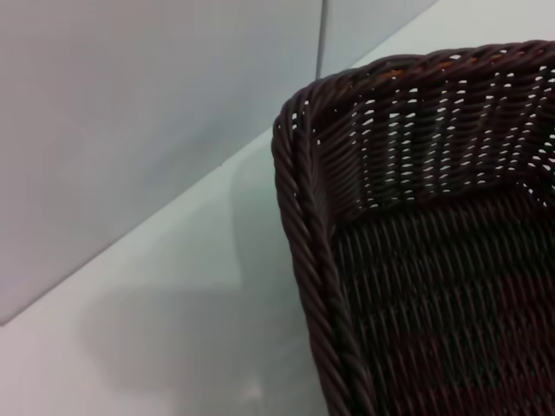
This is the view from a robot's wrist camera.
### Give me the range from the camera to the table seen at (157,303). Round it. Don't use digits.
Thirty-six centimetres

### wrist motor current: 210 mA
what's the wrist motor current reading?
210 mA

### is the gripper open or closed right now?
can't tell, no gripper in view

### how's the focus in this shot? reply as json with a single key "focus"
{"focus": "a bit soft"}

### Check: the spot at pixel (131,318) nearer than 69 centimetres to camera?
Yes

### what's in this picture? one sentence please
a dark brown woven basket with a braided rim sits on a white surface, next to a pale upright panel.

